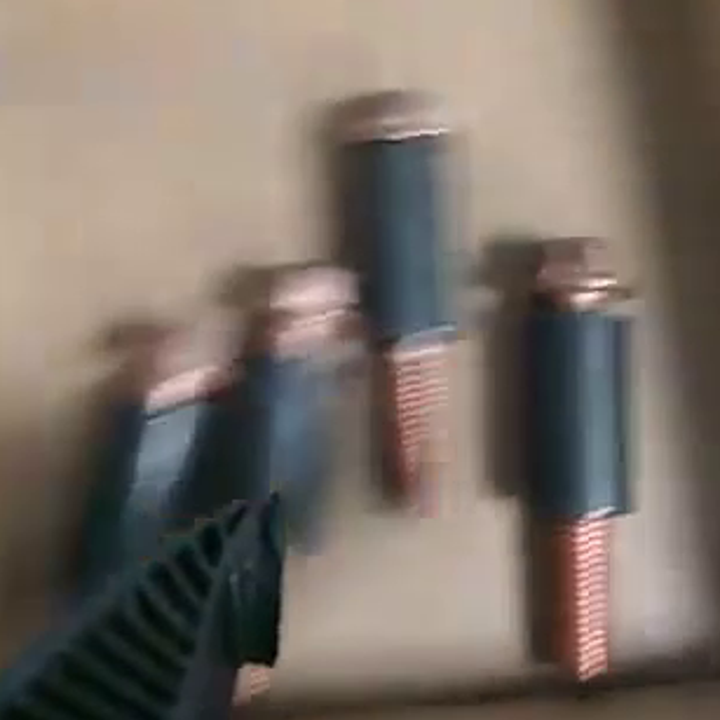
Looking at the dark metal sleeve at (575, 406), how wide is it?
0.7 in
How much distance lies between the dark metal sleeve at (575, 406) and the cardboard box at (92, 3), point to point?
4.8 in
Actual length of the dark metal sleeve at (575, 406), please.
1.5 in
